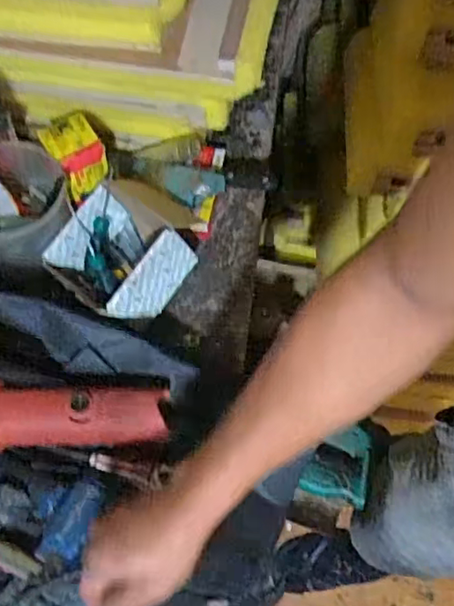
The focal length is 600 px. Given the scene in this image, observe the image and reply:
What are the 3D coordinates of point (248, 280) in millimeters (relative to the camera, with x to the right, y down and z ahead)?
(27, -28, 787)

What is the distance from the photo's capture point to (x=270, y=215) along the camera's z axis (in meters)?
1.254

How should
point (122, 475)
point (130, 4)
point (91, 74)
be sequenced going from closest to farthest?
point (122, 475) → point (130, 4) → point (91, 74)

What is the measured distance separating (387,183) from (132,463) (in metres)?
0.442

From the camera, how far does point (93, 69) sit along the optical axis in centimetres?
74.3

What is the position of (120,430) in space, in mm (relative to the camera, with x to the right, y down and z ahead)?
(-108, 129, 598)

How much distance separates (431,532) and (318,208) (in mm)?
810

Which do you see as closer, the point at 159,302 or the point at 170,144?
the point at 159,302

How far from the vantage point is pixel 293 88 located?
124.8 centimetres

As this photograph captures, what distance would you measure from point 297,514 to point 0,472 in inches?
21.03

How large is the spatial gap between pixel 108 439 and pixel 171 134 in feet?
1.375

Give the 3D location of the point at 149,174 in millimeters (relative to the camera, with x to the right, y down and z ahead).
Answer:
(-103, -167, 814)

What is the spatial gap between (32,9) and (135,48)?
0.118 m

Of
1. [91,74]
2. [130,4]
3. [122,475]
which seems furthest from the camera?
[91,74]

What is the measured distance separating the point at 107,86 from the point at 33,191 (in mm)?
160

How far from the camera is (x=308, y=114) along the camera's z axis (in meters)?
1.258

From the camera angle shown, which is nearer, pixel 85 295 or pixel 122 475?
pixel 122 475

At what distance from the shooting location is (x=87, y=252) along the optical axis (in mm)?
727

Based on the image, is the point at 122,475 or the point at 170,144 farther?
the point at 170,144

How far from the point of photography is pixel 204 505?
17.77 inches

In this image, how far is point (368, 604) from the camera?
1.148 metres

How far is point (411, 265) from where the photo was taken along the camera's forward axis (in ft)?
1.127

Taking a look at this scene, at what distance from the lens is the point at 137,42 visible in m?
0.719
